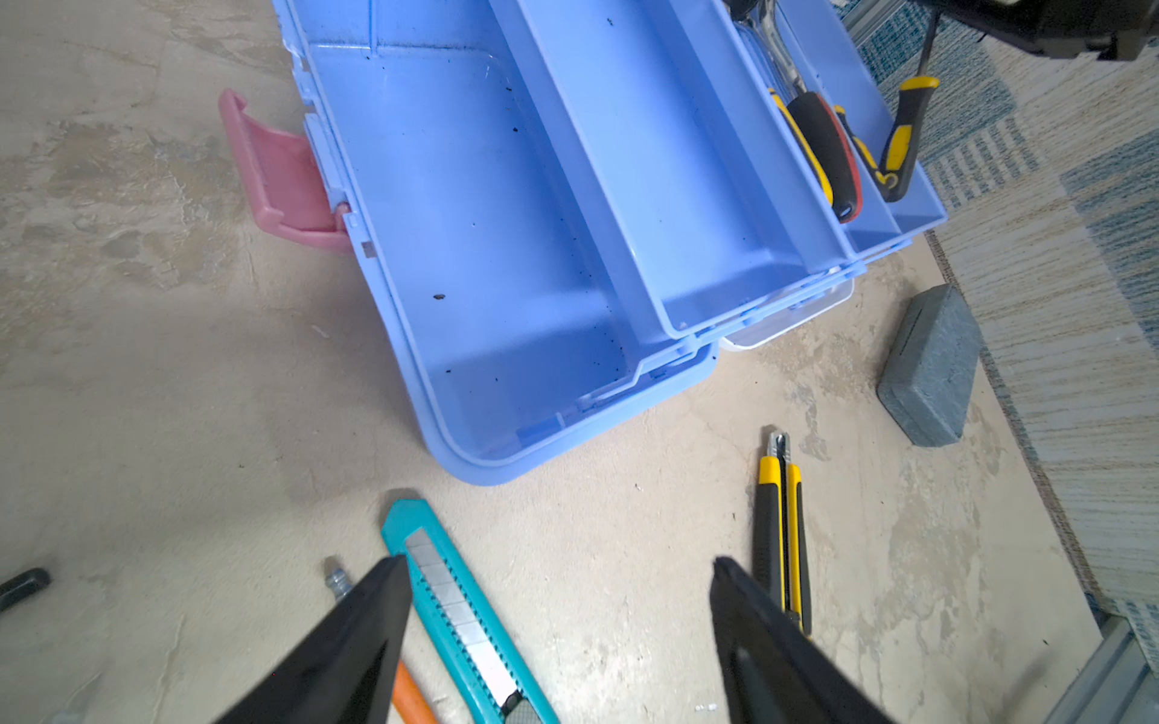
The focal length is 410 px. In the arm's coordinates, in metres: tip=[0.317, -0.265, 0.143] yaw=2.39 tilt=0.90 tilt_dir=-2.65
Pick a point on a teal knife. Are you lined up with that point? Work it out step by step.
Teal knife: at (451, 602)
Spot straight below the gripper: (460, 552)
Offset right in the image ≈ -0.002 m
Offset up in the image ≈ -0.020 m
Image right, in the arm's axes = (cos(yaw), sin(yaw)) = (cos(2.39), sin(2.39)) = (-0.731, 0.683)
Image up, in the arm's axes = (-sin(yaw), cos(yaw)) = (-0.683, -0.731)
Move = offset right * image right + offset up * image up = -0.002 * (-0.731, 0.683) + (-0.020) * (-0.683, -0.731) = (0.015, 0.013) m
Goal = tip + move = (0.317, -0.265) + (0.015, 0.013) = (0.332, -0.252) m
Length of the move = sqrt(0.015^2 + 0.013^2) = 0.01985 m
Lined up (within 0.02 m)? 0.01985 < 0.02, so yes
